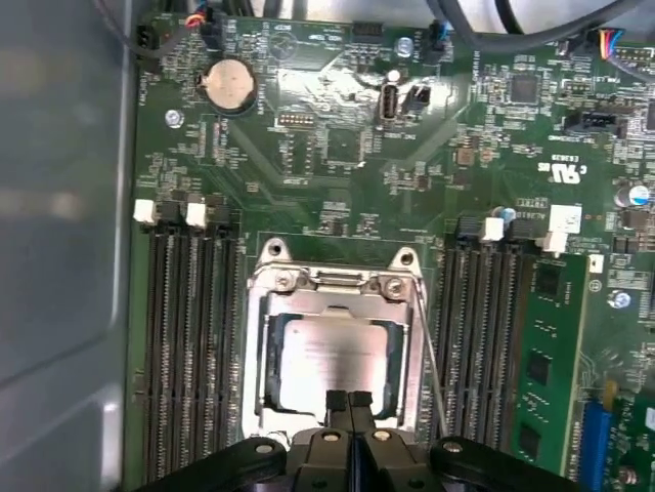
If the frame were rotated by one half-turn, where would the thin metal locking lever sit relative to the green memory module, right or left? Right.
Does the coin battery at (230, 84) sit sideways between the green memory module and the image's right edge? No.
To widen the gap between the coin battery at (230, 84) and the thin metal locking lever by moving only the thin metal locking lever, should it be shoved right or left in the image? Right.
